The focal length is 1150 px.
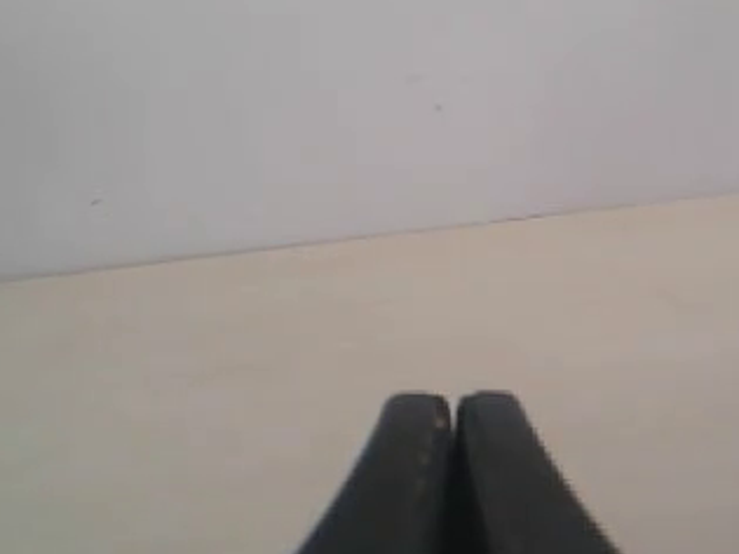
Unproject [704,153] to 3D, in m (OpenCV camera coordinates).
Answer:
(0.214, -0.078, 0.722)

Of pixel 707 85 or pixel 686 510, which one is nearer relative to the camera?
pixel 686 510

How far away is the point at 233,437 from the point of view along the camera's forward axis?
550mm

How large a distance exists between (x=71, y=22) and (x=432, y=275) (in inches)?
9.92

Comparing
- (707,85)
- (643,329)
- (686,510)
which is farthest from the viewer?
(707,85)

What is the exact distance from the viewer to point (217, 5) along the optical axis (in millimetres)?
659

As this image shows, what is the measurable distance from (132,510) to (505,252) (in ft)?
0.93

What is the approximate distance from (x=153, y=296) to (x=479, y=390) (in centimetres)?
22.2

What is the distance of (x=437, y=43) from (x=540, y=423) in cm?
25.2

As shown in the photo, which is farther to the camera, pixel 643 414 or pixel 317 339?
pixel 317 339

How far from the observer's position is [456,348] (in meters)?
0.60

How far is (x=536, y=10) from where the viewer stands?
2.195 feet

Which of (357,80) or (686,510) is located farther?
(357,80)

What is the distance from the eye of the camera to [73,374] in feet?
2.02

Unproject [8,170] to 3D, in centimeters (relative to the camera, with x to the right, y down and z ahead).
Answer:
(-21.3, -6.4, 70.1)

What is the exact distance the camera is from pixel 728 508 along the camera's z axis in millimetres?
471

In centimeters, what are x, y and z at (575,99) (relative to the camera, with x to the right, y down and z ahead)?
(12.7, -10.9, 69.9)

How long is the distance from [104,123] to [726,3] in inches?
14.89

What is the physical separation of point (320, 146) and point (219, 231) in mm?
84

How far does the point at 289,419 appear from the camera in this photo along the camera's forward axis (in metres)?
0.56

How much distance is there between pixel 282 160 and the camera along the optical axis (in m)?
0.71

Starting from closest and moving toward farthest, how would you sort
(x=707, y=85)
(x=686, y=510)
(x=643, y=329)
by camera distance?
(x=686, y=510) → (x=643, y=329) → (x=707, y=85)

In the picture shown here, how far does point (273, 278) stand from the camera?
0.70 metres
